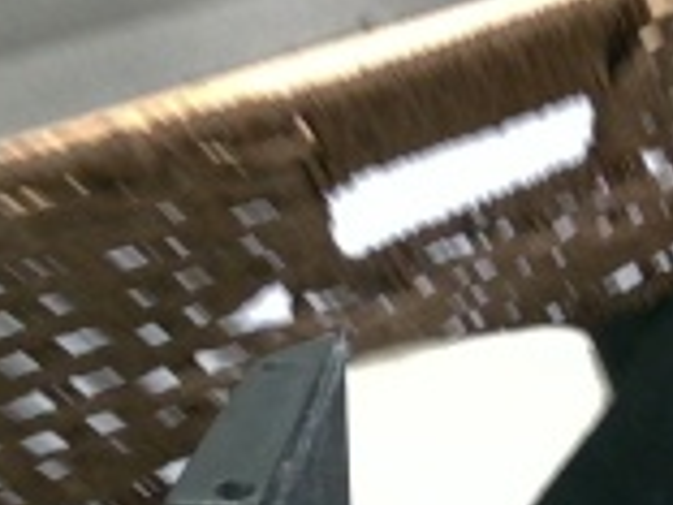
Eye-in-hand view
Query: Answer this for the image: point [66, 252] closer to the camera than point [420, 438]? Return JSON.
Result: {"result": true}
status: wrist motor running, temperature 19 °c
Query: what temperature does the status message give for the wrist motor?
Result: the wrist motor is at 19 °c.
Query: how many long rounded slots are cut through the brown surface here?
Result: there's one long rounded slot.
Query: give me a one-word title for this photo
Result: basketry
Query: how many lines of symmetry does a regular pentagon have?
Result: a regular pentagon has five lines of symmetry.
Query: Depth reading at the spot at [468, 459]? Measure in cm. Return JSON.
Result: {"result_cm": 23.3}
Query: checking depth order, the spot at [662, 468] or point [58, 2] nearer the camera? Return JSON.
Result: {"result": "spot at [662, 468]"}
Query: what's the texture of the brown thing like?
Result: woven, with lots of small gaps
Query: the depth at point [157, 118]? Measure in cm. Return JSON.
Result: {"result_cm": 19.1}
